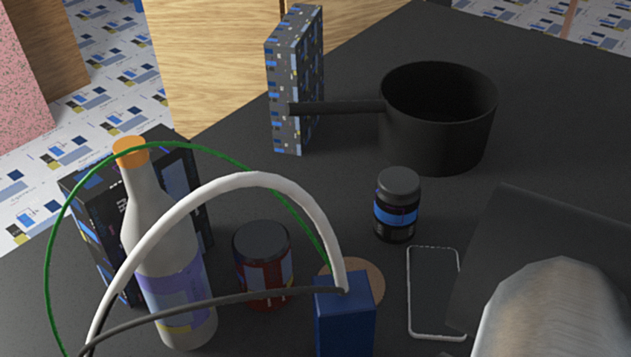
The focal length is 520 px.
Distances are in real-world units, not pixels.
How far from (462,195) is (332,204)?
0.705ft

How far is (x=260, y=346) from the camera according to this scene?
2.162 feet

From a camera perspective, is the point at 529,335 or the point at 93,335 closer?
the point at 529,335

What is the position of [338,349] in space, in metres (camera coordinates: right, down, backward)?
(0.026, 0.190, -0.577)

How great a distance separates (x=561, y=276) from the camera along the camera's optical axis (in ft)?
0.73

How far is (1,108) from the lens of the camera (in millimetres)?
2243

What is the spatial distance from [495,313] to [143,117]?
8.246 feet

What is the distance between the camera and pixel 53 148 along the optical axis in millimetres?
2367

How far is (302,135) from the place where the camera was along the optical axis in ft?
3.04

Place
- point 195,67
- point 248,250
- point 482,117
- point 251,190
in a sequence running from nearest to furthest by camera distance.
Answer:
point 248,250 → point 482,117 → point 251,190 → point 195,67

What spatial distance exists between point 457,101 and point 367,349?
56.8 centimetres

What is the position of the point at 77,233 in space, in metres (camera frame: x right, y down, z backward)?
(-0.373, 0.086, -0.815)

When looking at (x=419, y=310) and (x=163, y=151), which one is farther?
(x=419, y=310)

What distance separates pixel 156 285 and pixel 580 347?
0.47 metres

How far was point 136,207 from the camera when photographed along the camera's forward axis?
1.700 ft

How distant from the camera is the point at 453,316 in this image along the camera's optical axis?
0.875ft

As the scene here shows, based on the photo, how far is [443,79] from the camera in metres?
0.98
